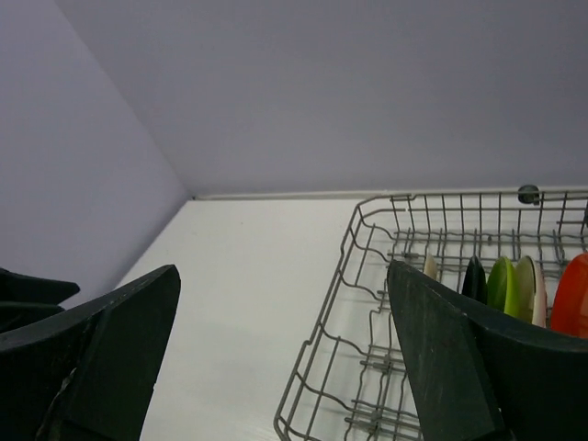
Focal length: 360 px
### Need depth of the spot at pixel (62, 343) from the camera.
7.5 cm.

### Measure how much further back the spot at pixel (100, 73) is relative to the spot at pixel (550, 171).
23.4 cm.

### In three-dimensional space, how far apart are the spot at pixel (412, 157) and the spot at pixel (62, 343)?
75.4 cm.

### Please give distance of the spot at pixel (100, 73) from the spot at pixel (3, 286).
66.3 cm.

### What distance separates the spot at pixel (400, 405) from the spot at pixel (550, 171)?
50.7 cm.

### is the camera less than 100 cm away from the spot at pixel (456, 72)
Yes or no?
Yes.

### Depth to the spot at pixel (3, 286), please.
42.4 cm.

